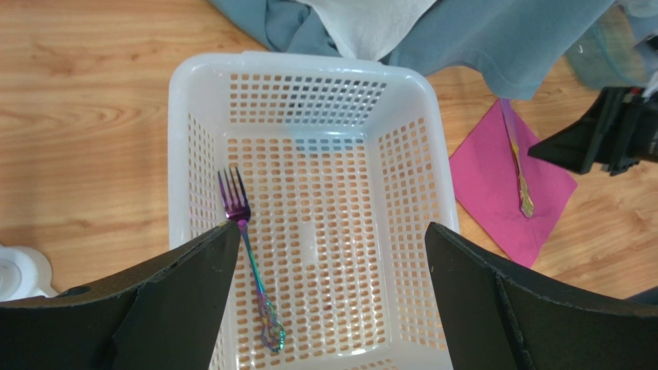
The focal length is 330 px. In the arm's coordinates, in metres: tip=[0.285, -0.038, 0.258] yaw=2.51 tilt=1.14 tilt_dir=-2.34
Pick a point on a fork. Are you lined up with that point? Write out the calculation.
Fork: at (238, 211)
Where the gripper would land if lowered straight down: (270, 255)
Error right in the picture ~ -0.038 m
Error up in the picture ~ 0.047 m
Picture right, in the arm's axes = (cos(yaw), sin(yaw)) = (cos(2.51), sin(2.51)) = (-0.807, 0.590)
Picture up, in the arm's axes = (-sin(yaw), cos(yaw)) = (-0.590, -0.807)
Move = error right * picture right + error up * picture up = -0.038 * (-0.807, 0.590) + 0.047 * (-0.590, -0.807) = (0.003, -0.060) m
Target = tip + move = (0.285, -0.038) + (0.003, -0.060) = (0.288, -0.098) m
Distance to move = sqrt(0.003**2 + (-0.060)**2) = 0.060 m
Lined up (within 0.02 m)? 0.060 >= 0.02, so no
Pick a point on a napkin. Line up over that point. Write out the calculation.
Napkin: at (483, 168)
Where the gripper would land if lowered straight down: (270, 255)
Error right in the picture ~ 0.312 m
Error up in the picture ~ 0.135 m
Picture right, in the arm's axes = (cos(yaw), sin(yaw)) = (cos(2.51), sin(2.51)) = (-0.807, 0.590)
Picture up, in the arm's axes = (-sin(yaw), cos(yaw)) = (-0.590, -0.807)
Move = error right * picture right + error up * picture up = 0.312 * (-0.807, 0.590) + 0.135 * (-0.590, -0.807) = (-0.331, 0.075) m
Target = tip + move = (0.285, -0.038) + (-0.331, 0.075) = (-0.046, 0.037) m
Distance to move = sqrt((-0.331)**2 + 0.075**2) = 0.339 m
Lined up already (within 0.02 m)? 0.339 >= 0.02, so no
